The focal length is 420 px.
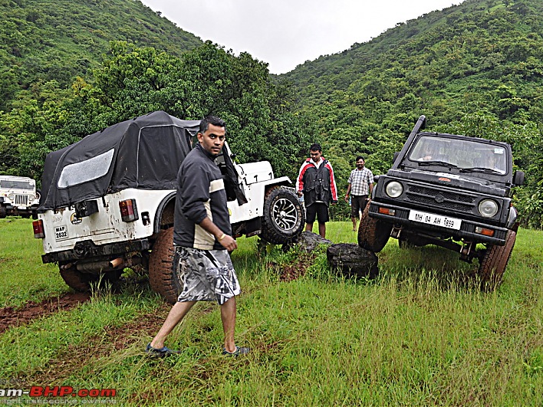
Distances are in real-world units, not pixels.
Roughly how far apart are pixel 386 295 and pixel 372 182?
6.35 metres

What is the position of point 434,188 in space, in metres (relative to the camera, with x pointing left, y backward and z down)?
(-1.98, -5.11, -0.19)

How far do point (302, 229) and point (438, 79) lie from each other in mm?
66503

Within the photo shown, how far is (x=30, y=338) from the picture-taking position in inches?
168

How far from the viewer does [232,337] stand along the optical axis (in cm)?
352

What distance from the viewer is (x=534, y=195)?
17.0 meters

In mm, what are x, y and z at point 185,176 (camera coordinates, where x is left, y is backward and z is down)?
(684, -3378, -213)

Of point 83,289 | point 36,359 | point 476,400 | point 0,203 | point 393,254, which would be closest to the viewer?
point 476,400

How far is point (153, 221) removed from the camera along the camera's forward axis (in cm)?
503

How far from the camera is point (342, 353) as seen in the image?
11.3 ft

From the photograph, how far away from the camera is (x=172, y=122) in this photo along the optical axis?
5.83 m

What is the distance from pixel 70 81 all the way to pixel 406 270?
181ft

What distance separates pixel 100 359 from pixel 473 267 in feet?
18.0

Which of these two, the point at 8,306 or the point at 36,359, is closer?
the point at 36,359

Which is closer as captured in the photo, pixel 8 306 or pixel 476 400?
pixel 476 400

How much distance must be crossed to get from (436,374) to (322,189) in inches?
200

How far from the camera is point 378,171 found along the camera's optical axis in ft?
113

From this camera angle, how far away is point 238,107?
23.4m

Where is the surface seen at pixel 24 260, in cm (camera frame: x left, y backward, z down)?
(517, -899, 121)

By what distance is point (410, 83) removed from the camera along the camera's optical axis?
6400 centimetres

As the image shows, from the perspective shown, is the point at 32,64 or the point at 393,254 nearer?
the point at 393,254

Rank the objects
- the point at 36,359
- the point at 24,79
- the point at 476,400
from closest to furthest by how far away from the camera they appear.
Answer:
1. the point at 476,400
2. the point at 36,359
3. the point at 24,79

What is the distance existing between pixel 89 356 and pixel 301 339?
188 cm
